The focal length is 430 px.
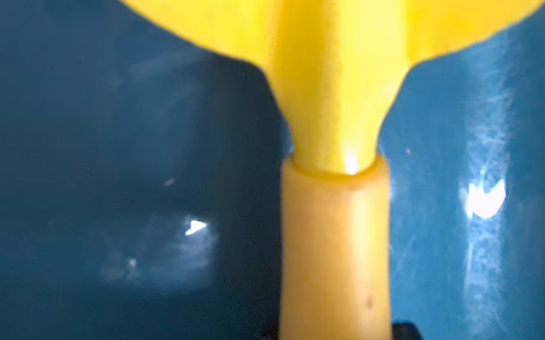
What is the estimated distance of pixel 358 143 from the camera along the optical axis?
7.1cm

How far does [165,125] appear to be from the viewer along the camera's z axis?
0.08 meters

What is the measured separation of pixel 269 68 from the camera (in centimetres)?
7.2

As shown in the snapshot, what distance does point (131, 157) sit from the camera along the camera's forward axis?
0.262 feet

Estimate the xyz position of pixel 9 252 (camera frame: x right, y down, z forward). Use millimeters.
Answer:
(-41, 11, 79)

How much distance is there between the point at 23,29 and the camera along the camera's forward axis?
6.5 centimetres

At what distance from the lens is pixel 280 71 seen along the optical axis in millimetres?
72

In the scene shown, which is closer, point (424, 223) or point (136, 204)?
point (136, 204)

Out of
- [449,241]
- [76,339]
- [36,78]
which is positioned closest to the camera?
[36,78]

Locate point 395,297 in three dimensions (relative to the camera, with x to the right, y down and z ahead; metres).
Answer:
(0.032, 0.030, 0.113)

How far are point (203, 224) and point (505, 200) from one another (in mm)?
77

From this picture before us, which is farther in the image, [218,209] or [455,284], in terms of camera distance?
[455,284]

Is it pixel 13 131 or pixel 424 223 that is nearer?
pixel 13 131

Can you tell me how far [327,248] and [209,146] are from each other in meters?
0.03

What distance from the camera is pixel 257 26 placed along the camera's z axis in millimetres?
70

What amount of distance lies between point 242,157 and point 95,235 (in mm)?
28

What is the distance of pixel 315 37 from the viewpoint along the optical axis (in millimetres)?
67

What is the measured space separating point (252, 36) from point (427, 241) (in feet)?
0.23

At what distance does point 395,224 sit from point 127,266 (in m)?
0.06

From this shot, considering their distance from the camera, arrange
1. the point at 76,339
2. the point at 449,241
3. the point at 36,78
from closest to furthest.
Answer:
the point at 36,78 < the point at 76,339 < the point at 449,241

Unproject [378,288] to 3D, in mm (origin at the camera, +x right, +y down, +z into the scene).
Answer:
(19, 19, 78)

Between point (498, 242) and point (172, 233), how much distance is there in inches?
3.32

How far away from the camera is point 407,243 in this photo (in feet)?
0.36
